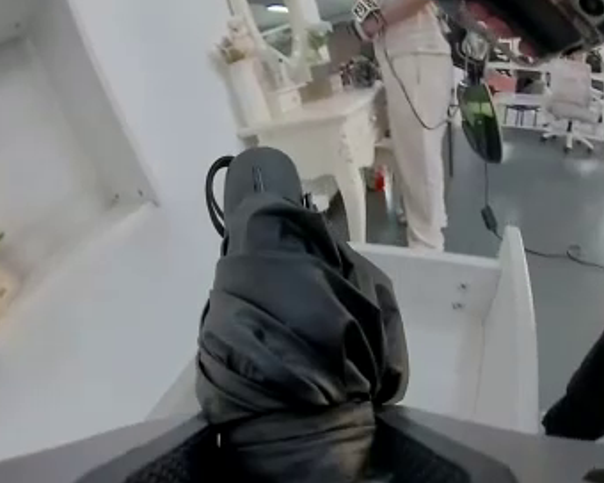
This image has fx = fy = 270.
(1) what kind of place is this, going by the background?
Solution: indoor room, office or workshop-like
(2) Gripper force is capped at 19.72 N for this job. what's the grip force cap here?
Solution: 19.72 N
(3) What is the Euclidean distance between the open white drawer seen at 507,329 and the folded black umbrella seen at 294,347? In centimeters, please. No need to be exact.
Solution: 20 centimetres.
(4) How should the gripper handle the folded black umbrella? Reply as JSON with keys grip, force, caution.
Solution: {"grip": "around the bundled body", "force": "firm but moderate", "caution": "loose fabric and wrist strap can snag"}
(5) Tell me the distance from the viewpoint to the spot at 379,157. In centimeters, please. No need to be exact.
Solution: 165 centimetres.
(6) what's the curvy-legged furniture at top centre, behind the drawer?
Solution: white vanity table
(7) How far away does the folded black umbrella seen at 294,347 sit from the point where this was shot? In centimeters, please. No need to be exact.
Solution: 9 centimetres.
